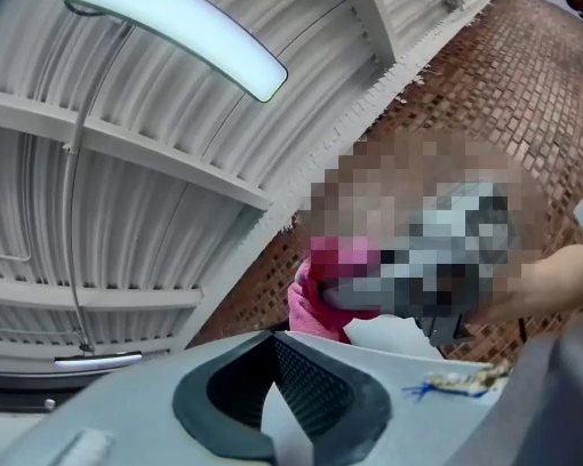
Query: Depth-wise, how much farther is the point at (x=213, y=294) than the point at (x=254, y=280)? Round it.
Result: About 1 ft
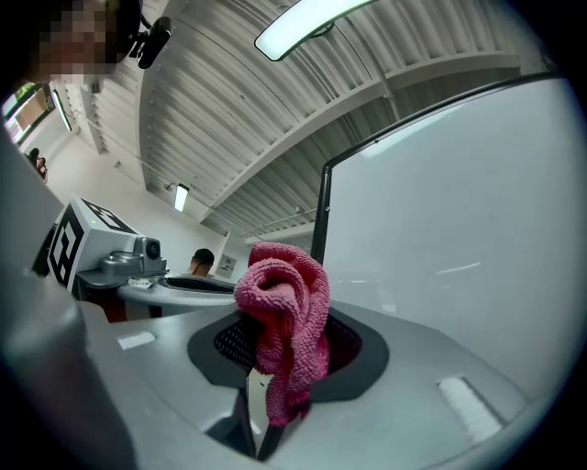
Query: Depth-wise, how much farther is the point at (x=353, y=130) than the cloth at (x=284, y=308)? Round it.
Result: About 3 ft
